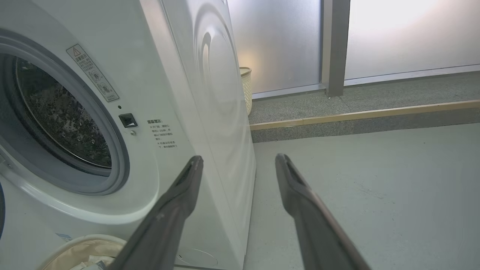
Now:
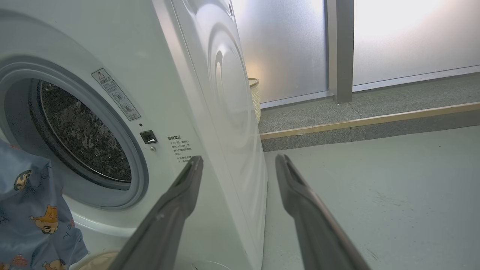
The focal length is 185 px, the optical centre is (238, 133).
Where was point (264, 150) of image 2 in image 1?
[254, 141]
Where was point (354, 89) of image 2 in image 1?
[345, 83]
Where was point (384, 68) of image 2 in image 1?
[376, 63]
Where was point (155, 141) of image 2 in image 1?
[135, 125]
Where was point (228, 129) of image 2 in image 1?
[214, 116]
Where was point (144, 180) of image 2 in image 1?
[125, 167]
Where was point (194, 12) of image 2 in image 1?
out of view
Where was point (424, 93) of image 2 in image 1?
[413, 90]
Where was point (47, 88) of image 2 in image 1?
[25, 67]
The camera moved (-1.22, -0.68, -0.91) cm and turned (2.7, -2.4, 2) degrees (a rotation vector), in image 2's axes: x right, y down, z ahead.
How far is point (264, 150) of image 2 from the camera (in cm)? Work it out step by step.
In image 1: (254, 141)
Lens distortion: small
Corrected for the turn = (254, 141) rotated by (-2.7, 2.4, -2) degrees = (262, 149)
Disparity in x = 262 - 264 = -2 px, too small to triangulate
Estimated depth ~ 104.3 cm
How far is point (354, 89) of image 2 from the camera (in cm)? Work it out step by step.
In image 1: (345, 83)
Lens distortion: small
Corrected for the turn = (345, 83) rotated by (-2.7, 2.4, -2) degrees = (353, 87)
Disparity in y = 87 - 89 = -2 px, too small to triangulate
Estimated depth ~ 109.4 cm
